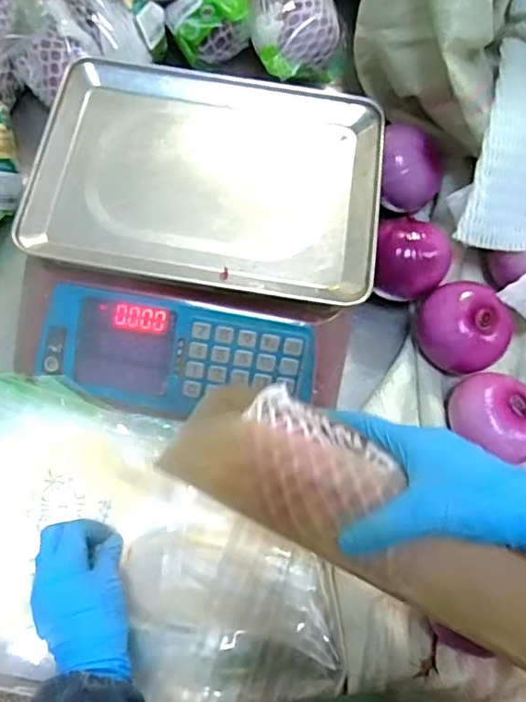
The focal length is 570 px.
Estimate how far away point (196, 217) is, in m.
0.527
